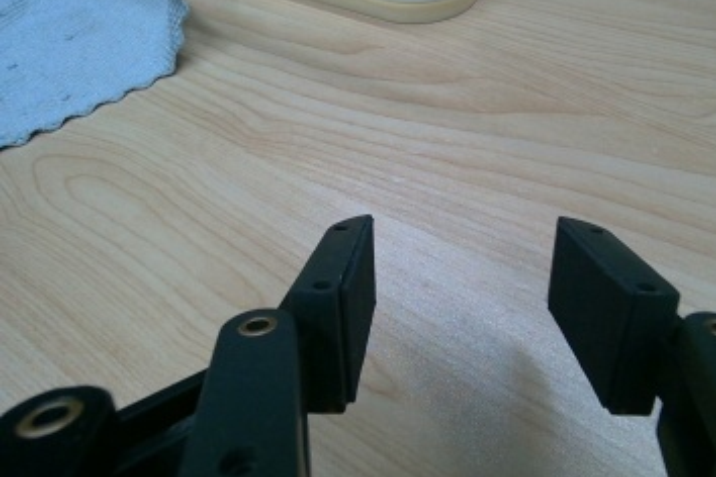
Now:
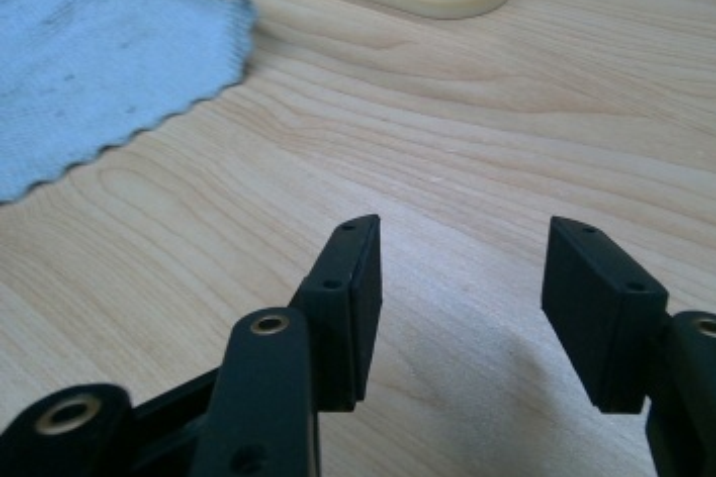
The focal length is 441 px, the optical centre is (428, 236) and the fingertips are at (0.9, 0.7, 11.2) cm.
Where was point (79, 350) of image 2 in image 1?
[44, 355]
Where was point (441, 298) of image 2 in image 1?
[401, 294]
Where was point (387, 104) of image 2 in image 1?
[352, 107]
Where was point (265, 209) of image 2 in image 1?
[232, 212]
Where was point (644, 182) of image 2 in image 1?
[599, 179]
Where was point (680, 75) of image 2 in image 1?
[637, 75]
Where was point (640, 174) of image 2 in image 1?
[596, 171]
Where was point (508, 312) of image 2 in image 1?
[479, 310]
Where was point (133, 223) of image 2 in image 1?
[100, 229]
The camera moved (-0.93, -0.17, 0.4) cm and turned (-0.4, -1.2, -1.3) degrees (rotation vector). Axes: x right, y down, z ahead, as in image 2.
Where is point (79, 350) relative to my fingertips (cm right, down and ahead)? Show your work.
Match in image 1: (44, 355)
Lens distortion: small
With the camera's turn undone = (44, 355) rotated by (0.4, 1.2, 1.3) degrees = (58, 341)
Disparity in x = 58 - 79 = -21 px
Pixels from centre = 58 - 428 = -370 px
Depth = (focal length * move right - pixels from centre * move ahead) / disparity = (441 * (-0.93) - (-370) * 0.4) / (-21) = (-410.13 - (-148)) / (-21) = -262.13 / (-21) = 12.5 cm
Right of the camera = (x - centre x) * depth / focal length = (79 - 428) * 12.5 / 441 = -9.9 cm
Down from the camera = (y - centre y) * depth / focal length = (350 - 236) * 12.5 / 441 = 3.2 cm
Offset = (right, down, depth) - fingertips = (-9.9, 3.2, 12.5) - (0.9, 0.7, 11.2) = (-10.8, 2.5, 1.3) cm
Would the fingertips close on that exact spot? no
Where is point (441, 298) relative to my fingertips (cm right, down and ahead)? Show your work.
Match in image 1: (401, 294)
Lens distortion: small
With the camera's turn undone = (401, 294) rotated by (0.4, 1.2, 1.3) degrees = (409, 290)
Disparity in x = 409 - 441 = -32 px
Pixels from centre = 409 - 428 = -19 px
Depth = (focal length * move right - pixels from centre * move ahead) / disparity = (441 * (-0.93) - (-19) * 0.4) / (-32) = (-410.13 - (-7.6)) / (-32) = -402.53 / (-32) = 12.6 cm
Right of the camera = (x - centre x) * depth / focal length = (441 - 428) * 12.6 / 441 = 0.4 cm
Down from the camera = (y - centre y) * depth / focal length = (298 - 236) * 12.6 / 441 = 1.8 cm
Offset = (right, down, depth) - fingertips = (0.4, 1.8, 12.6) - (0.9, 0.7, 11.2) = (-0.5, 1.1, 1.4) cm
Would the fingertips close on that exact spot? maybe
